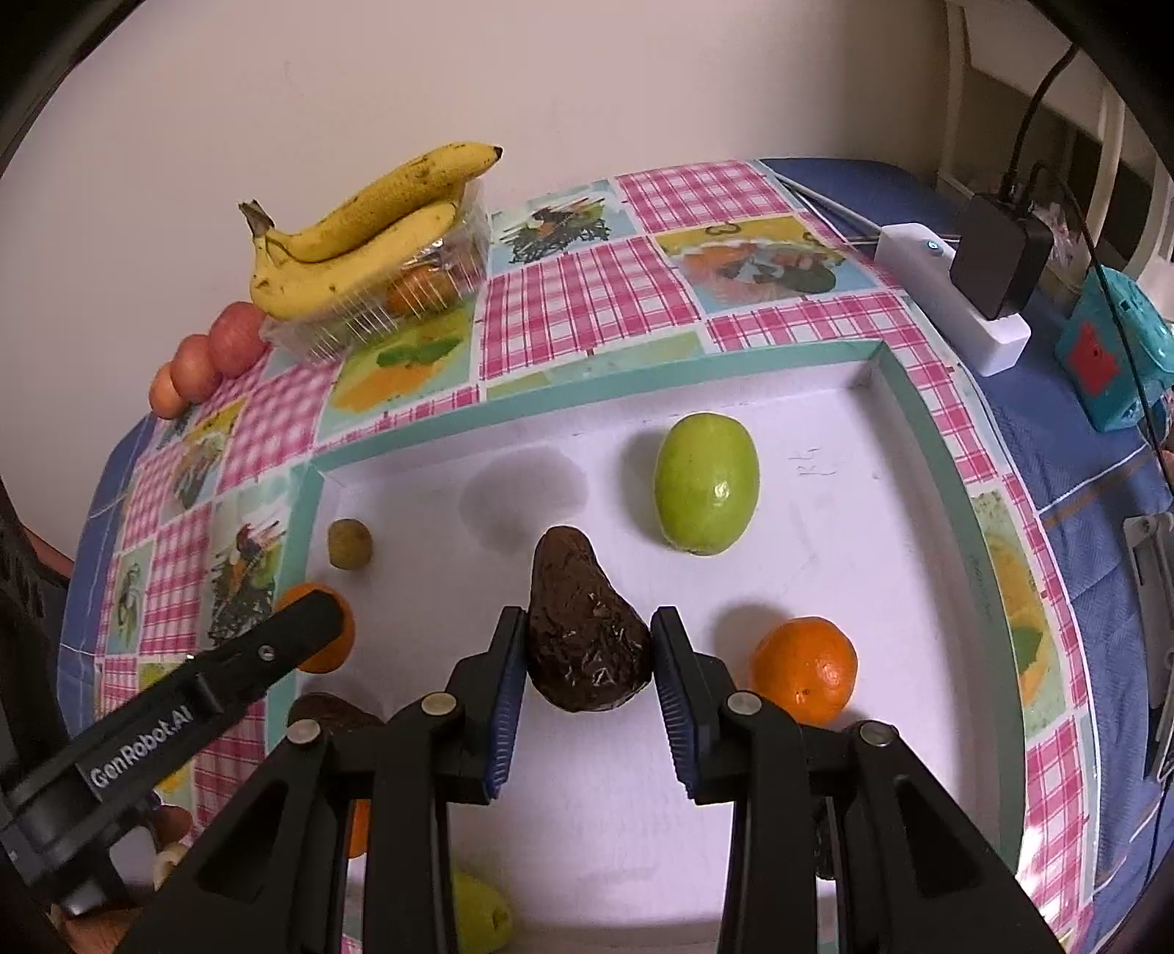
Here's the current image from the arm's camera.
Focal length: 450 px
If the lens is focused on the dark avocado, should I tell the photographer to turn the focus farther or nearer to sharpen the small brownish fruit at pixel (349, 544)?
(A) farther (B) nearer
(A) farther
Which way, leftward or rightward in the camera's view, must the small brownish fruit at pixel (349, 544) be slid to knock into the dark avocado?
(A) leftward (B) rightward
(B) rightward
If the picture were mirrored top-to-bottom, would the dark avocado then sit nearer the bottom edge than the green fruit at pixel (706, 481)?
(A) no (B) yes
(A) no
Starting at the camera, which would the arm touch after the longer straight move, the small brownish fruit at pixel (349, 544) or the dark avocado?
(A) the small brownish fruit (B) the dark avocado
(A) the small brownish fruit
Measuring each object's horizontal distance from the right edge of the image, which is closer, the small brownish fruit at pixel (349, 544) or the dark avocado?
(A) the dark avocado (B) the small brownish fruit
(A) the dark avocado
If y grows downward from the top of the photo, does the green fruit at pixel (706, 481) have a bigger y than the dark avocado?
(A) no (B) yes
(A) no
